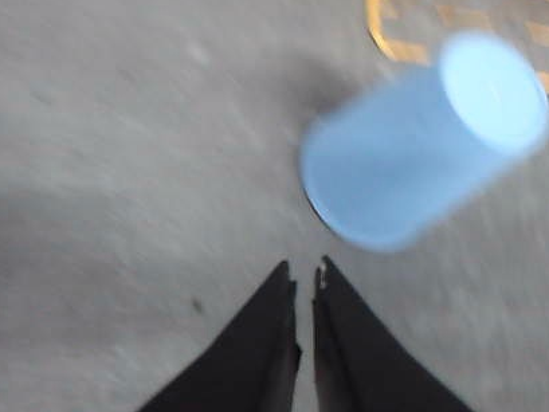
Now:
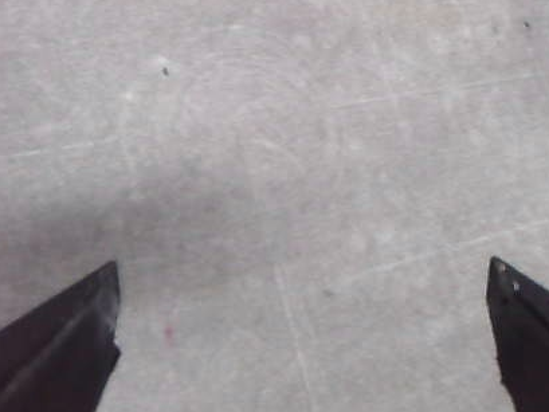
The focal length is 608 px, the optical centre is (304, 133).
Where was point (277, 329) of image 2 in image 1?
hidden
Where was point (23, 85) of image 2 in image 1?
[234, 121]
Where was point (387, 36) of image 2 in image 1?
hidden
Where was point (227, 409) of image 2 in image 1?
out of view
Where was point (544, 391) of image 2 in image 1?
on the gripper
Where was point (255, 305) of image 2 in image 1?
hidden
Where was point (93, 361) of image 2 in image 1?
on the gripper
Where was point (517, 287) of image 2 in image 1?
on the gripper
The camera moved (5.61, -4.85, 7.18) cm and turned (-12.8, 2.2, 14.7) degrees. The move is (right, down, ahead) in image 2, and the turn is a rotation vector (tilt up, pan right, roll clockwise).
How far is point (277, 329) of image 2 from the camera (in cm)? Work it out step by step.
Match in image 1: hidden, so can't triangulate
Depth ~ 25.8 cm
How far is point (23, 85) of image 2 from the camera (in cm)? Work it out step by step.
Match in image 1: (234, 121)
Lens distortion: small
Corrected for the turn = (234, 121) rotated by (12.8, -2.2, -14.7) degrees = (190, 5)
Parallax in x = 190 - 23 = 167 px
Pixels from centre = 190 - 304 = -114 px
Depth = (focal length * move right - pixels from centre * move ahead) / parallax = (608 * 5.61 - (-114) * 7.18) / 167 = (3410.88 - (-818.52)) / 167 = 4229.4 / 167 = 25.3 cm
